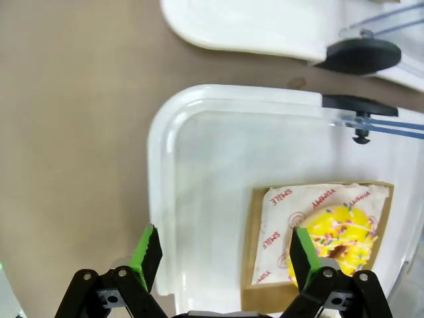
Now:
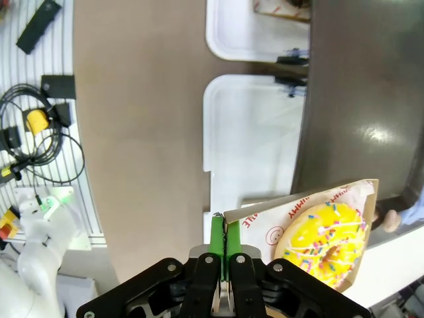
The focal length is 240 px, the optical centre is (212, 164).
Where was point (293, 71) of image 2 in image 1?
[356, 88]
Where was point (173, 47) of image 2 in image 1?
[100, 32]
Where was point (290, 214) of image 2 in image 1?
moved
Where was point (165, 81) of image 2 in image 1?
[82, 103]
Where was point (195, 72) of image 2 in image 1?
[140, 83]
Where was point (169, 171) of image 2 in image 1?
hidden
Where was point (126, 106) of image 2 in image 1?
[23, 153]
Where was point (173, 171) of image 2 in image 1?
hidden
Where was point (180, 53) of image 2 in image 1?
[112, 44]
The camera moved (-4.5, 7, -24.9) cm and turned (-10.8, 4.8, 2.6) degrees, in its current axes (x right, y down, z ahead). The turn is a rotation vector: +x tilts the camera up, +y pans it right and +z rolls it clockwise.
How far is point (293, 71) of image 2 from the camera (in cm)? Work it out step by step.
Match in image 1: (356, 88)
Lens distortion: too large to triangulate
Depth: about 42.9 cm
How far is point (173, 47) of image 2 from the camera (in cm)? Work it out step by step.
Match in image 1: (100, 32)
Lens distortion: too large to triangulate
Depth: about 38.3 cm
